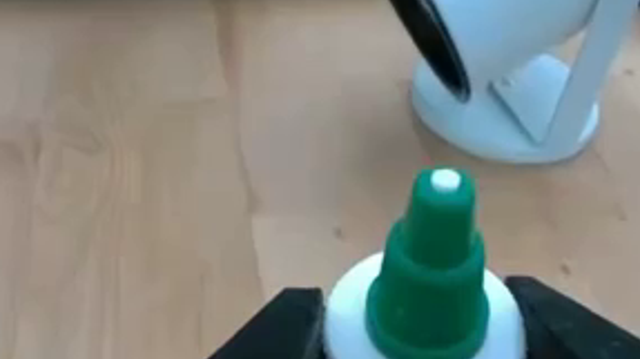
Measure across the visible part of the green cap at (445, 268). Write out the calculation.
Actual size ≈ 1.1 cm
Edges: (382, 268), (482, 268)
Size in the image = 482 − 382 = 100 px
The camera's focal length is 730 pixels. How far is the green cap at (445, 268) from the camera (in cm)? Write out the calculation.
Distance = focal length × actual size / size in the image = 730 × 1.1 / 100 = 8.0 cm
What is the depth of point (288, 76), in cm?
40.3
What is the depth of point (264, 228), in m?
0.317
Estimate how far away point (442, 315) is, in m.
0.081
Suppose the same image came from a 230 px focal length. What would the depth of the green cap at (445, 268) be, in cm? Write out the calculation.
Distance = focal length × actual size / size in the image = 230 × 1.1 / 100 = 2.5 cm
